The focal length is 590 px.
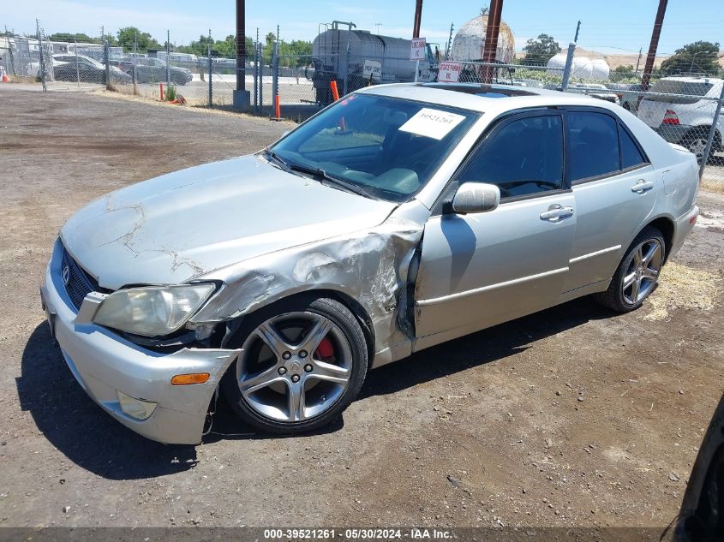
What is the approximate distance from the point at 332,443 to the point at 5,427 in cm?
165

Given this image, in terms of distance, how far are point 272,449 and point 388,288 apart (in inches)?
40.1

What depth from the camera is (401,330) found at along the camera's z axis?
333 cm

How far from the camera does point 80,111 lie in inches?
675

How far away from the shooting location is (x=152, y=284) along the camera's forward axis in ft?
8.73

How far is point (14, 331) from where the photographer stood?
154 inches

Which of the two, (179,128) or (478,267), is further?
(179,128)

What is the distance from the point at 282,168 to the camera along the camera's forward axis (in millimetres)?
3930

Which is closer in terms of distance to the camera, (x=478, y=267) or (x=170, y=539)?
(x=170, y=539)

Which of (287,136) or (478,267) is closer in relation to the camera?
(478,267)

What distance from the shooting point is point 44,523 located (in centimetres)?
241

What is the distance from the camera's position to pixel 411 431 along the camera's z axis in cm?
321

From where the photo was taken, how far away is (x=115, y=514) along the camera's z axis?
2486mm

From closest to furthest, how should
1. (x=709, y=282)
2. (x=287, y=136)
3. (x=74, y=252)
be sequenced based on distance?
(x=74, y=252)
(x=287, y=136)
(x=709, y=282)

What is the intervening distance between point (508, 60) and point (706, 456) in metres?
29.7

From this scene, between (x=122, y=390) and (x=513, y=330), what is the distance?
117 inches

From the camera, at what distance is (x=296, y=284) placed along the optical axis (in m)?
2.80

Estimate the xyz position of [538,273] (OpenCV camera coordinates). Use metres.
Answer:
(1.15, 0.02, 3.85)

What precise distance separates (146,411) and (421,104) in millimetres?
2610

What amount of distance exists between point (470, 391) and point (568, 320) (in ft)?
5.32

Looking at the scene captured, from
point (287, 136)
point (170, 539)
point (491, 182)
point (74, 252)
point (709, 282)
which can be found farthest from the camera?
point (709, 282)

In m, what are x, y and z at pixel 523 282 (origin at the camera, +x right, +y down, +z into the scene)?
(1.04, 0.07, 3.79)

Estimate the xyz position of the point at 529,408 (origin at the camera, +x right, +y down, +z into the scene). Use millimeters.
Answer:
(1006, 826, 3533)
